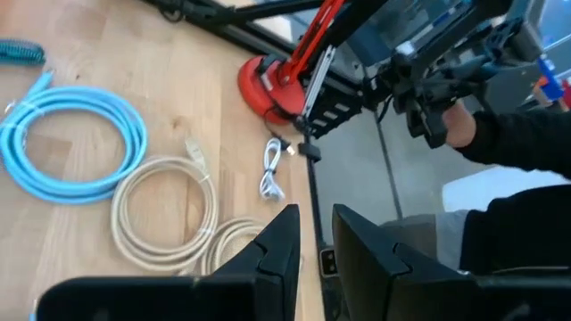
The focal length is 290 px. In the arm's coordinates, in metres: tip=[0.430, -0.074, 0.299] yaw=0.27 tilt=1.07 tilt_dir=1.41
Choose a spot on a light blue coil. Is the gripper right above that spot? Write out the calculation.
Light blue coil: at (72, 146)
Spot straight below the gripper: (132, 302)
Gap right in the image ≈ -0.109 m
Gap up in the image ≈ 0.157 m
Image right, in the arm's axes = (cos(yaw), sin(yaw)) = (cos(0.27), sin(0.27)) = (0.964, 0.267)
Image up, in the arm's axes = (-sin(yaw), cos(yaw)) = (-0.267, 0.964)
Move = gap right × image right + gap up × image up = -0.109 × (0.964, 0.267) + 0.157 × (-0.267, 0.964) = (-0.147, 0.122) m
Target = tip + move = (0.430, -0.074) + (-0.147, 0.122) = (0.283, 0.048) m
Distance to move = √((-0.147)² + 0.122²) = 0.191 m
Lined up (within 0.02 m)? 0.191 ≥ 0.02, so no
